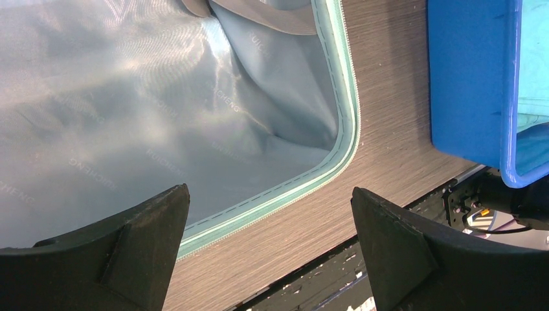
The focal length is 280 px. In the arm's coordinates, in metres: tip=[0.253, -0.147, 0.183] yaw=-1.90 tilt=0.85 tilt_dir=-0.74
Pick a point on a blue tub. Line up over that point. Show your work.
Blue tub: at (473, 26)
Spot straight below the gripper: (208, 159)
Error right in the image ~ 0.318 m
Error up in the image ~ 0.159 m
Image right, in the arm's axes = (cos(yaw), sin(yaw)) = (cos(-1.90), sin(-1.90)) = (-0.323, -0.946)
Image up, in the arm's axes = (-sin(yaw), cos(yaw)) = (0.946, -0.323)
Move = error right * image right + error up * image up = 0.318 * (-0.323, -0.946) + 0.159 * (0.946, -0.323) = (0.048, -0.352) m
Goal = tip + move = (0.253, -0.147) + (0.048, -0.352) = (0.301, -0.499) m
Distance to move = sqrt(0.048**2 + (-0.352)**2) = 0.355 m
Lined up before the move (within 0.02 m)? 0.355 >= 0.02, so no
